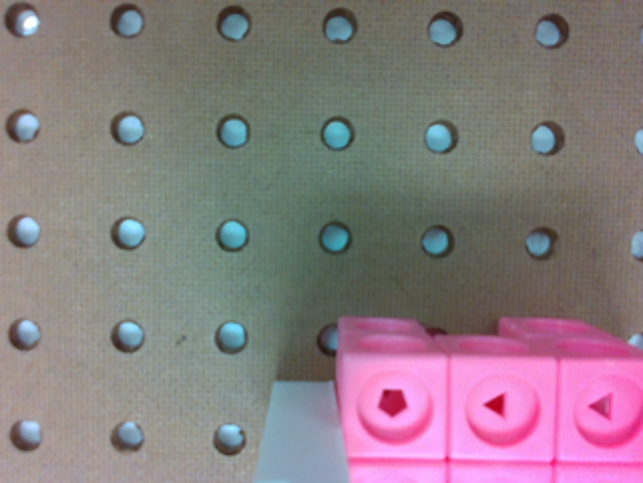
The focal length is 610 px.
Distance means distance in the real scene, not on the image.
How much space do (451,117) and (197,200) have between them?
0.06 m

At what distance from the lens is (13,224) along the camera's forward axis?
0.15 m

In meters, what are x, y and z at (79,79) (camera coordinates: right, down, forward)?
(-0.058, -0.038, 0.147)

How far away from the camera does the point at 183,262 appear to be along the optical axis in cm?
15.0

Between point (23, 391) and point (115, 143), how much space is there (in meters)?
0.06

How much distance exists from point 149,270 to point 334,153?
53mm

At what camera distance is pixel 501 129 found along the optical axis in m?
0.15

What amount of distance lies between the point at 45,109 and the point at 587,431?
0.448 feet

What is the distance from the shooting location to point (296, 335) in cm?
15.1

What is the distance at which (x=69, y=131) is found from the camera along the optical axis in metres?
0.15

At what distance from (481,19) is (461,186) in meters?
0.04

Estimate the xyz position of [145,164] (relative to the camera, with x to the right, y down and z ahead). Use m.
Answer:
(-0.043, -0.018, 0.149)

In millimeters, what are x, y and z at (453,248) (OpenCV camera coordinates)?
(32, 2, 150)

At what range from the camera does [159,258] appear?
0.15m

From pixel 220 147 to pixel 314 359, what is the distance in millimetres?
56

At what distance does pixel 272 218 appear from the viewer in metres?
0.15

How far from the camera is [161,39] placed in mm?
147

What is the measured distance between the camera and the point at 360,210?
5.88 inches
